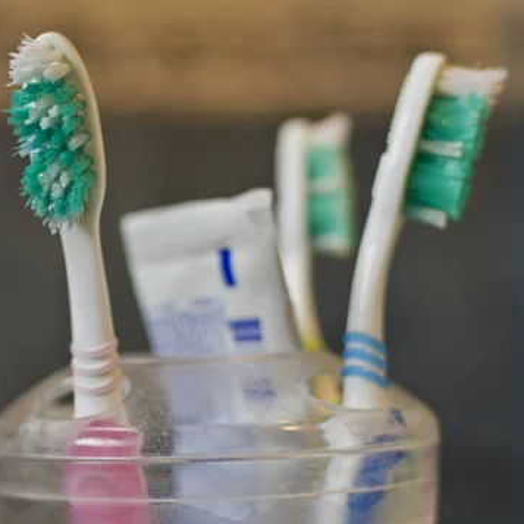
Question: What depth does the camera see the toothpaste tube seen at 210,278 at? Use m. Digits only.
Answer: 0.274

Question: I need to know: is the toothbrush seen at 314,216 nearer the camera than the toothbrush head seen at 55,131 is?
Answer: no

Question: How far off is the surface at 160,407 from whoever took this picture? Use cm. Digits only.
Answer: 24.6

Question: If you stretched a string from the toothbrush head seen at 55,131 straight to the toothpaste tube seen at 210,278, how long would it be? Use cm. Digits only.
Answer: 5.3

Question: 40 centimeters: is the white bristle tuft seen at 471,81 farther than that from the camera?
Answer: no

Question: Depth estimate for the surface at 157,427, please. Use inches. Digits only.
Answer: 9.5

